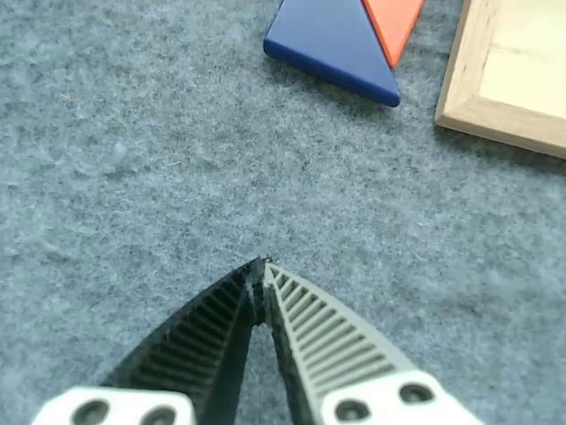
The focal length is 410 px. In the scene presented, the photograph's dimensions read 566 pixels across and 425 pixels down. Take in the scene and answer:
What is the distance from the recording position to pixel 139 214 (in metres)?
0.132

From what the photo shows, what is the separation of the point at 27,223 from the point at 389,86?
122mm

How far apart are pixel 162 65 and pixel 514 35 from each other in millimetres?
116

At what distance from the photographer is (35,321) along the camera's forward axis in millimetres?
127

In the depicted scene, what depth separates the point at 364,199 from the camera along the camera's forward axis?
0.433 ft

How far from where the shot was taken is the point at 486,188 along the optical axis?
131 millimetres

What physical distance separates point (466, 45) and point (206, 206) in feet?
0.317

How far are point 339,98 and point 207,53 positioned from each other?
0.047m

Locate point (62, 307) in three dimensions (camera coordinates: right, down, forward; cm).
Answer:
(-6.8, 2.9, 12.7)

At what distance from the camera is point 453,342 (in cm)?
12.4

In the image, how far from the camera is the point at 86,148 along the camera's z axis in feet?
0.443

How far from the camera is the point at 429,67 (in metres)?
0.136

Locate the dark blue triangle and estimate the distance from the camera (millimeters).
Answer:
(334, 41), 131 millimeters

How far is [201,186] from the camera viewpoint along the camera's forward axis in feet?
0.435

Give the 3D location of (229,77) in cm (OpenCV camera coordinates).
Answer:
(-1.8, -4.5, 13.8)
